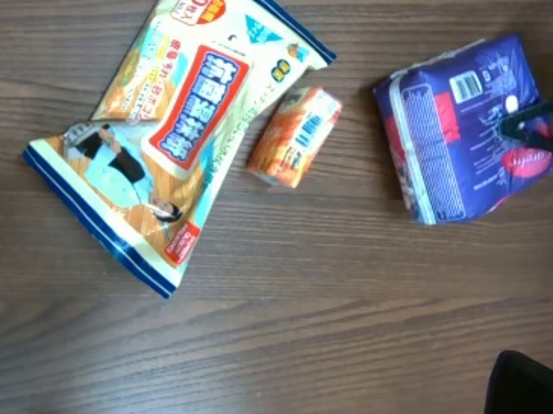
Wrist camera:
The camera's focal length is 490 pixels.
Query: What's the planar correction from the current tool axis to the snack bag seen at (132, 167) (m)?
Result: 0.059 to the left, then 0.052 down
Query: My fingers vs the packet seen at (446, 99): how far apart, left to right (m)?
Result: 0.171 to the right
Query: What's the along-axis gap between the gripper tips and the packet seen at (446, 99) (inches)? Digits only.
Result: 11.7
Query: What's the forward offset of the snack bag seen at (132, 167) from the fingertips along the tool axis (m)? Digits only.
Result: 0.239
